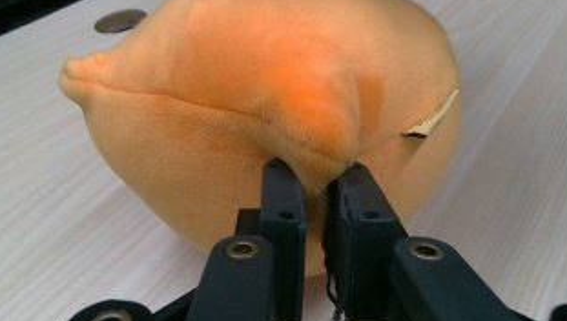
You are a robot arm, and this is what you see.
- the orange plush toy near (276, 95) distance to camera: 94 millimeters
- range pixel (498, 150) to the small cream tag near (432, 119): 118 millimeters
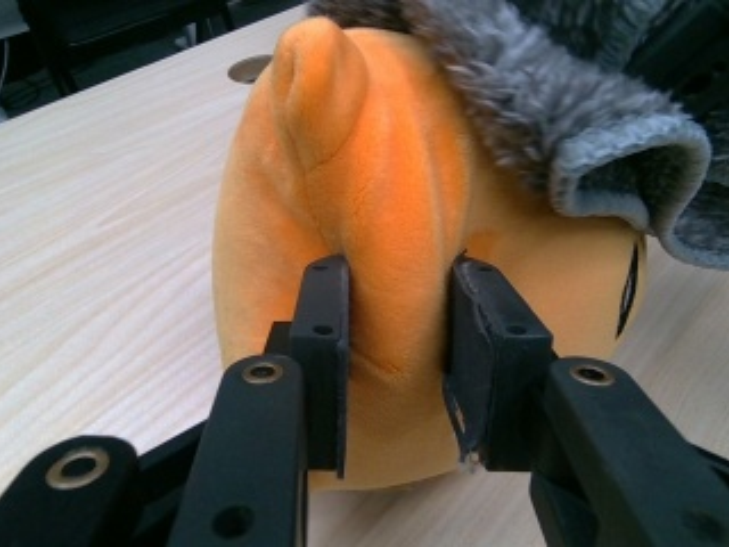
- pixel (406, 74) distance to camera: 119 millimeters
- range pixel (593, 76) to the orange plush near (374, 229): 59 millimeters
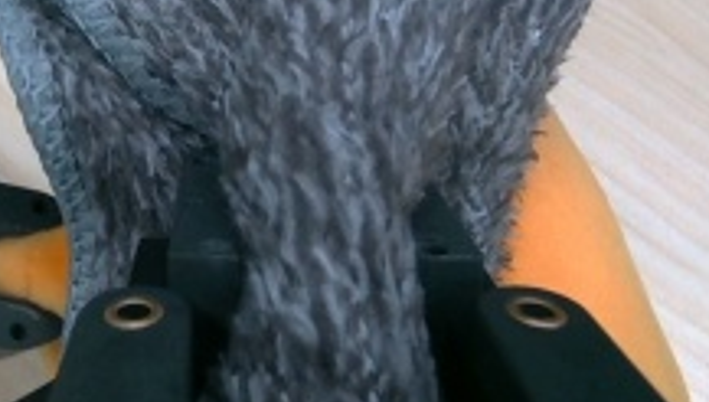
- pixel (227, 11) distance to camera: 81 millimeters
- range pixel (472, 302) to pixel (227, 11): 42 millimeters
